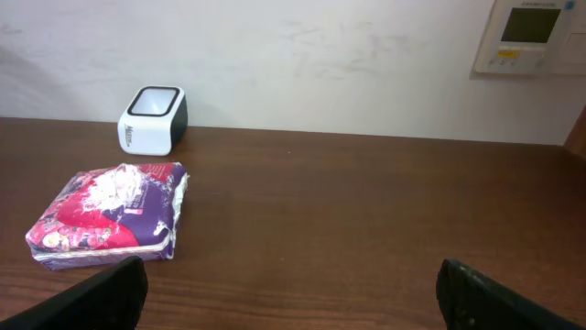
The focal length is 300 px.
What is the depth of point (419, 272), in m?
0.314
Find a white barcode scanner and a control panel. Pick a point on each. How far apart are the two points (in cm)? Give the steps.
White barcode scanner: at (154, 119), depth: about 49.5 cm
Control panel: at (533, 34), depth: about 52.8 cm
Offset across the image: about 68.3 cm
Depth offset = 52.8 - 49.5 = 3.3 cm
Straight-line distance = sqrt(offset across the image^2 + depth offset^2) = sqrt(68.3^2 + 3.3^2) = 68.4 cm
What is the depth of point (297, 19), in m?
0.539
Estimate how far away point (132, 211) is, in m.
0.292
